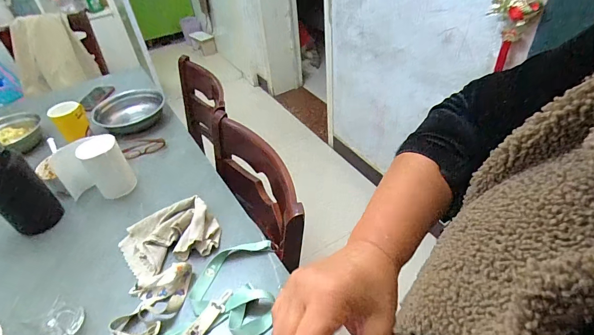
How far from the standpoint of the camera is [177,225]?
2.186 ft

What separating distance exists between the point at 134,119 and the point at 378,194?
0.911 meters

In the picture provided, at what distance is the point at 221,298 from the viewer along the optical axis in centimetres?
59.1

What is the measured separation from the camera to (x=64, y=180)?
76.3cm

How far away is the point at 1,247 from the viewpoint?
0.702 m

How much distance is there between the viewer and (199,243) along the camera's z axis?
2.174ft

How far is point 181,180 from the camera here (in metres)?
0.840

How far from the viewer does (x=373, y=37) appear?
143.2cm

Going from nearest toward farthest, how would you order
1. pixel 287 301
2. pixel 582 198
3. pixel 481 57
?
pixel 582 198 < pixel 287 301 < pixel 481 57

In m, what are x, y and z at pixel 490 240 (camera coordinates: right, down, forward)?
(0.121, 0.046, 0.211)

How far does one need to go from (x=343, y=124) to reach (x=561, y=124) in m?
1.536

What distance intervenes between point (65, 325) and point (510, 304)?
653mm

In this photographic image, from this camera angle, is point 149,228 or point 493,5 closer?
point 149,228

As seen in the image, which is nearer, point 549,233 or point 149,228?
point 549,233

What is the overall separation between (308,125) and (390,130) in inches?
26.27

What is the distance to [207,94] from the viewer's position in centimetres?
104.6

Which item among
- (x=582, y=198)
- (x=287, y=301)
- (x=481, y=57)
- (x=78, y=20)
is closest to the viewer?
(x=582, y=198)

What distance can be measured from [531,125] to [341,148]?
1589mm

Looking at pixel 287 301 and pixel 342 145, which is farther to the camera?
pixel 342 145

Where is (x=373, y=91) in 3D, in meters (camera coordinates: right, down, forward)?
(0.344, -0.342, 1.518)

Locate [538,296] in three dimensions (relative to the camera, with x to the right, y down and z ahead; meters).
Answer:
(0.101, 0.054, 0.141)

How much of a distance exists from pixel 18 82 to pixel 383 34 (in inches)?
67.52

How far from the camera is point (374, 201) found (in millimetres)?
337
